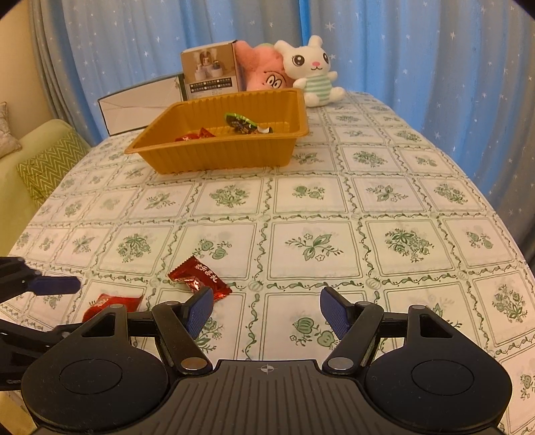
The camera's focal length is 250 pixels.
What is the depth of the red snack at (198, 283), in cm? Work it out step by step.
Physical span: about 2.5 cm
Edge pixels: (192, 292), (210, 269)
Span in the image = sqrt((210 - 192)^2 + (292 - 269)^2) = 29 px
Distance = focal length * physical span / span in the image = 250 * 2.5 / 29 = 21.6 cm
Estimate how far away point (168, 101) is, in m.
0.545
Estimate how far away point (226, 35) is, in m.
0.673
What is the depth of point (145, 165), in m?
0.415
